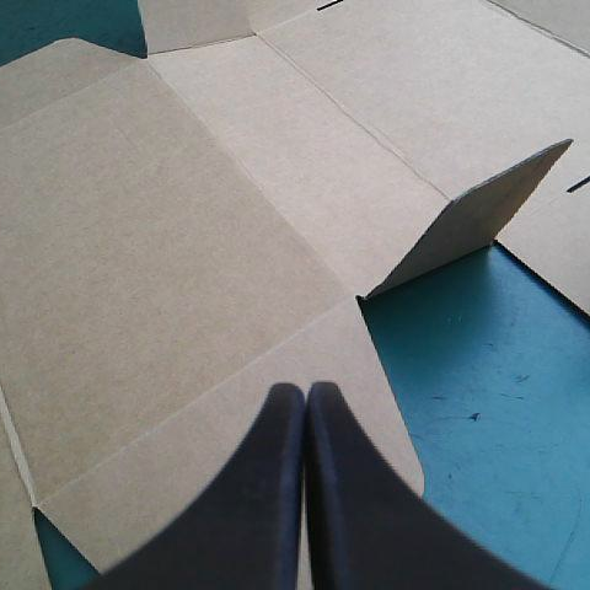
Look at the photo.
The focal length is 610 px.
Question: How far is the box at (149,272) from me, looking through this camera? Report lengths in cm.
Answer: 35

Question: Align with the box at (149,272): left or right?
Answer: left

